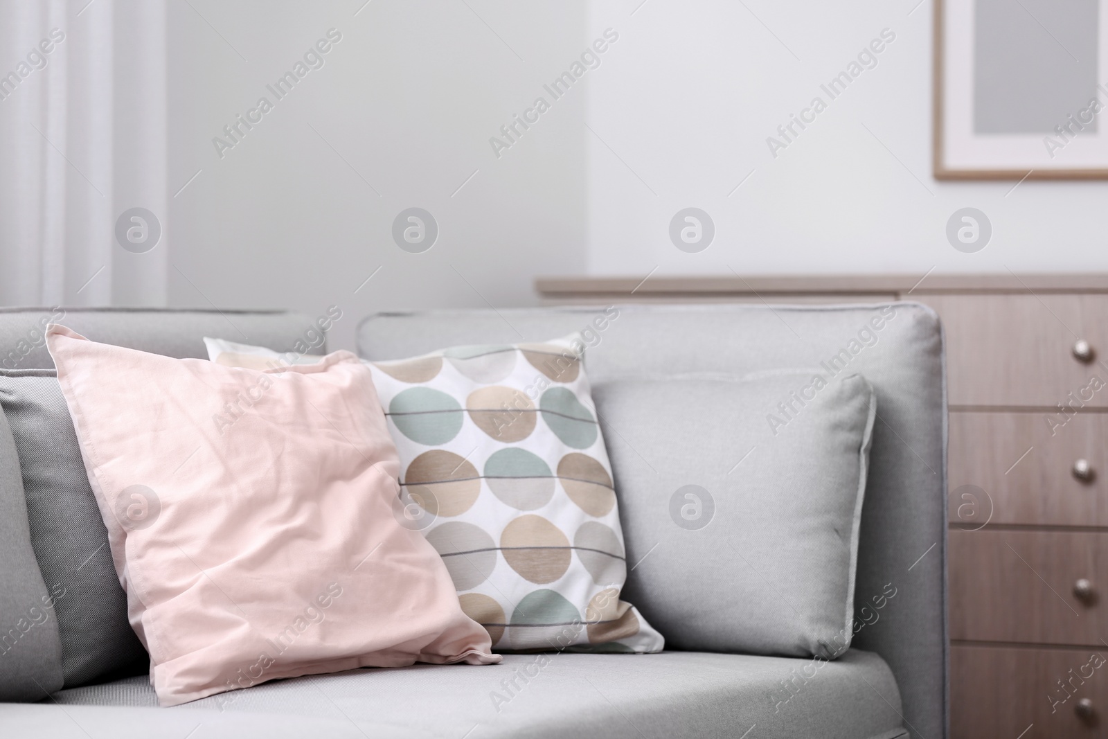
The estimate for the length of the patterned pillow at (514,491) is 42 centimetres.
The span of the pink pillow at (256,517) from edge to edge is 38 centimetres.
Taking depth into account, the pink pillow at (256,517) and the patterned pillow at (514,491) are 35 centimetres apart.
